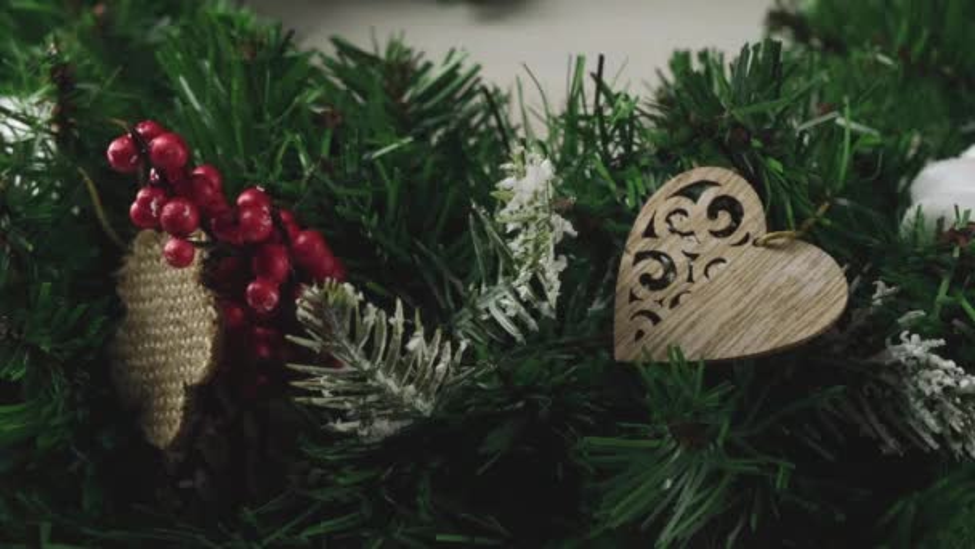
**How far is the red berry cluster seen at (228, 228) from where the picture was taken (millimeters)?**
about 499 mm

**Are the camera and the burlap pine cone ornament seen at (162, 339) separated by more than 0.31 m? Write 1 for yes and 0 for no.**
1

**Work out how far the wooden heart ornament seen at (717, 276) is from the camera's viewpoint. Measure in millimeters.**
about 502 mm

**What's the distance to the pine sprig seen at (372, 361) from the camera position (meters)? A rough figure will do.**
about 0.47 m

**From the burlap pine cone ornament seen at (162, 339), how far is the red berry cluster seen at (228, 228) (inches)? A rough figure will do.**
about 2 in

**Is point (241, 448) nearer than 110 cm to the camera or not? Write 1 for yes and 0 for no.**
1

